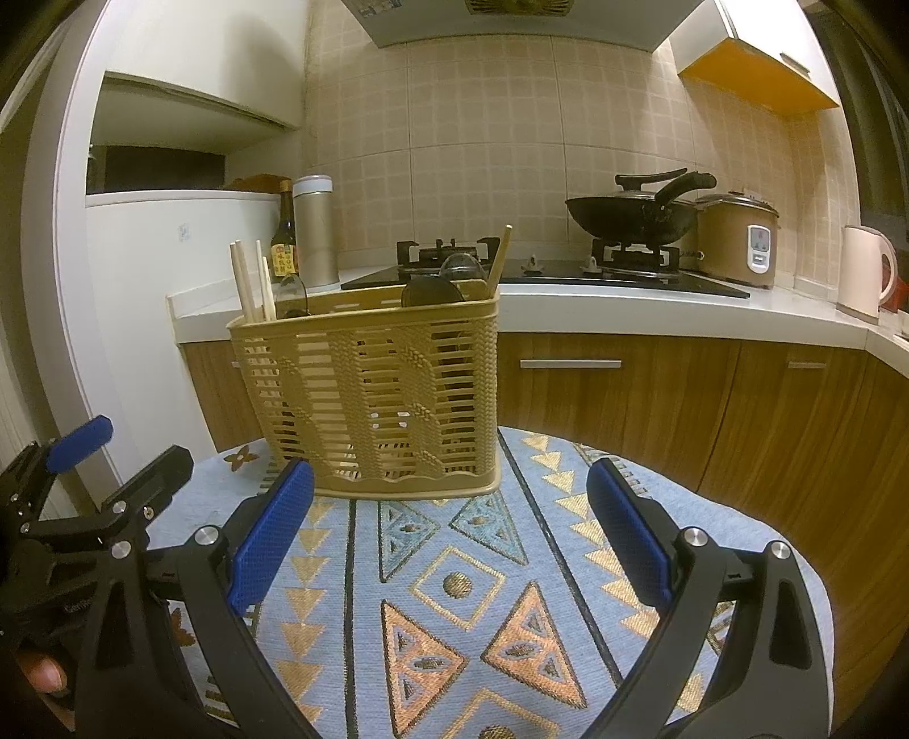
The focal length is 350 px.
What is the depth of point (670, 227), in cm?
55.6
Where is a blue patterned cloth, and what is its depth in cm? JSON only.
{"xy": [497, 617], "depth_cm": 15.8}
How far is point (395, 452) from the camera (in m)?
0.238
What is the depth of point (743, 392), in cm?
44.5
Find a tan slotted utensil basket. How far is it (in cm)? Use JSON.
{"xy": [376, 391], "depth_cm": 21.7}
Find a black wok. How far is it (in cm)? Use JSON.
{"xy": [629, 216], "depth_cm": 56.8}
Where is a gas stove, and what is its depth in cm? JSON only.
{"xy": [645, 262], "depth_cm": 62.8}
